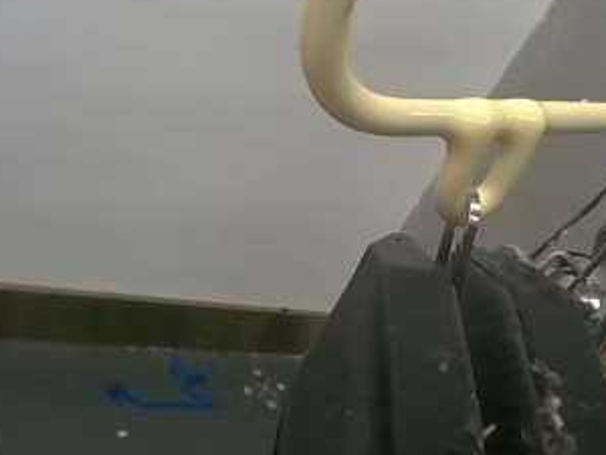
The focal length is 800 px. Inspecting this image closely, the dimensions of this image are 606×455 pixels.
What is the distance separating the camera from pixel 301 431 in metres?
0.066

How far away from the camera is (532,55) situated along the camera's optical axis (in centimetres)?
104.6

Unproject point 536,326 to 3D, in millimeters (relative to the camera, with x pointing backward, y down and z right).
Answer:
(-74, 9, 22)

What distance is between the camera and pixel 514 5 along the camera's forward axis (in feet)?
3.325

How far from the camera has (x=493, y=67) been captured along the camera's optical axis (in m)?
1.070

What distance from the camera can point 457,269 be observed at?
0.086 metres

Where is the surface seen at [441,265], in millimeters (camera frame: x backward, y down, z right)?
(-87, 4, 15)

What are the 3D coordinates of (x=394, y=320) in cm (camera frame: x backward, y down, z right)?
(-7.1, 0.8, 0.8)

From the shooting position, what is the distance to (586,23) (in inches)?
38.15

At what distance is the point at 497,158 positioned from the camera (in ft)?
0.310

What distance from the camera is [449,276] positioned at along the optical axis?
0.080 m

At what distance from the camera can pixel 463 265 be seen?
0.281 ft
